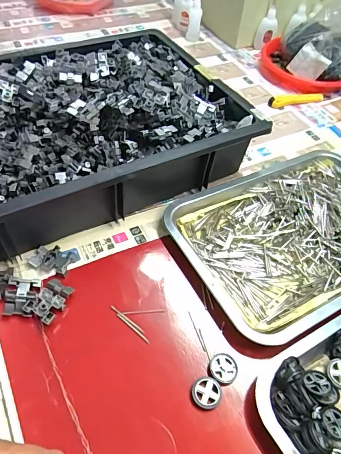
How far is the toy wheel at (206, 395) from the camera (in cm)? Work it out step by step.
Edges: (206, 376), (206, 410)
Real size parallel to the image plane ≈ 3.1 cm
Apparent size = 410 − 376 = 34 px
Focal length ≈ 360 px
Depth = focal length × real size / apparent size = 360 × 3.1 / 34 = 32.8 cm
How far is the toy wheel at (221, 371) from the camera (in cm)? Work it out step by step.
Edges: (223, 353), (223, 385)
Real size parallel to the image plane ≈ 3.1 cm
Apparent size = 385 − 353 = 32 px
Depth = focal length × real size / apparent size = 360 × 3.1 / 32 = 34.9 cm
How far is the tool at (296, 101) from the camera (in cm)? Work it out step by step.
Edges: (267, 104), (323, 94)
Real size parallel to the image plane ≈ 10.5 cm
Apparent size = √((323 − 267)² + (104 − 94)²) = 57 px
Depth = focal length × real size / apparent size = 360 × 10.5 / 57 = 66.3 cm
